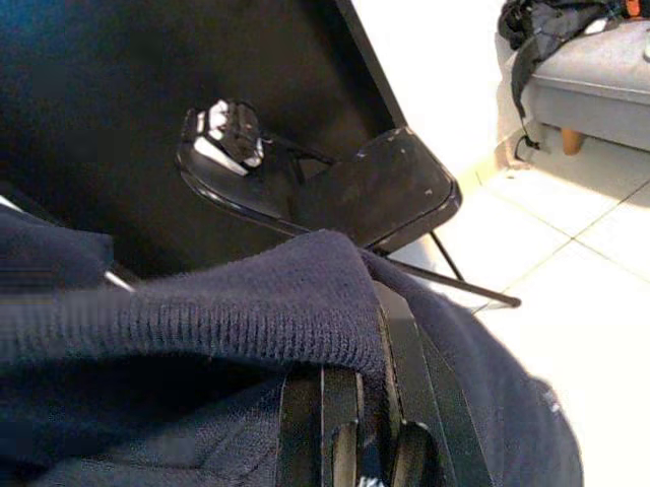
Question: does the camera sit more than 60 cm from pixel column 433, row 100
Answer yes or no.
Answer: Yes.

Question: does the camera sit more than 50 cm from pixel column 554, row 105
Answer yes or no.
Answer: Yes.

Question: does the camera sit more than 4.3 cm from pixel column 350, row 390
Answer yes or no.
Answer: Yes.

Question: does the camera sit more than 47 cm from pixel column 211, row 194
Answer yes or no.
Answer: Yes.

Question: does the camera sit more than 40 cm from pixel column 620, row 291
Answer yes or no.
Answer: Yes.

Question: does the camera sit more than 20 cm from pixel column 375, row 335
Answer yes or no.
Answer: No.

